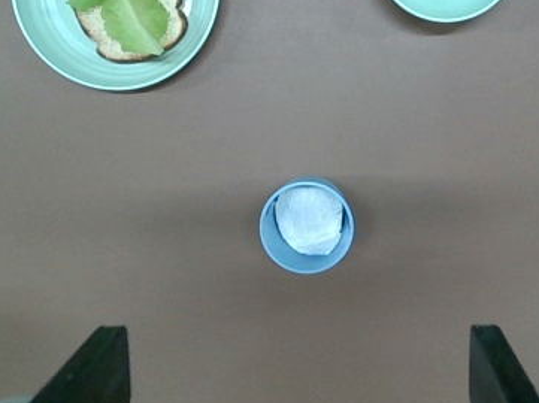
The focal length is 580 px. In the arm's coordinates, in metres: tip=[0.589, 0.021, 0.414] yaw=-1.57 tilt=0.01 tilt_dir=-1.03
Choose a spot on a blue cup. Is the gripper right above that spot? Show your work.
Blue cup: at (300, 263)
Spot straight below the gripper: (326, 145)
Offset right in the image ≈ -0.025 m
Offset up in the image ≈ -0.103 m
Image right, in the arm's axes = (cos(yaw), sin(yaw)) = (cos(-1.57), sin(-1.57)) = (0.001, -1.000)
Image up, in the arm's axes = (-sin(yaw), cos(yaw)) = (1.000, 0.001)
Move = offset right * image right + offset up * image up = -0.025 * (0.001, -1.000) + (-0.103) * (1.000, 0.001) = (-0.103, 0.025) m
Target = tip + move = (0.589, 0.021) + (-0.103, 0.025) = (0.486, 0.046) m
Distance to move = sqrt((-0.103)^2 + 0.025^2) = 0.106 m
Lined up (within 0.02 m)? 0.106 >= 0.02, so no
